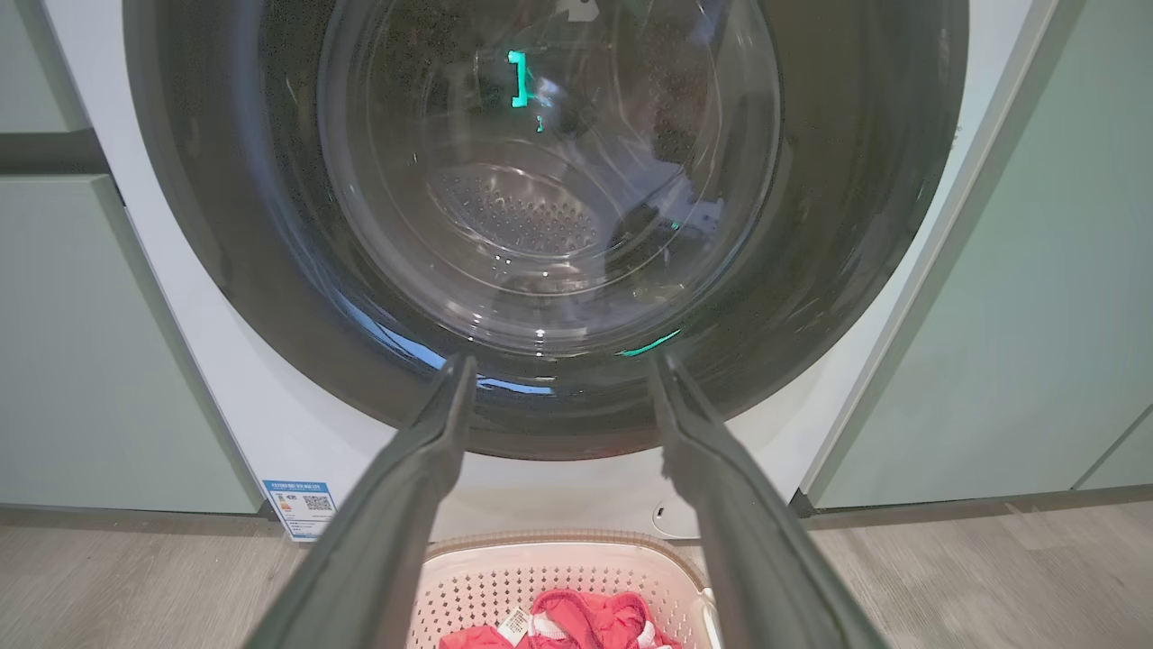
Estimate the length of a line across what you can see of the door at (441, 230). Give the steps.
Actual size ≈ 48.0 cm
Endpoints: (183, 230), (916, 230)
Apparent size = 916 - 183 = 733 px
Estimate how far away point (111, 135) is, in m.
0.27
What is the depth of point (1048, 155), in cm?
31.9
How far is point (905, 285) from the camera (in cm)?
38.0
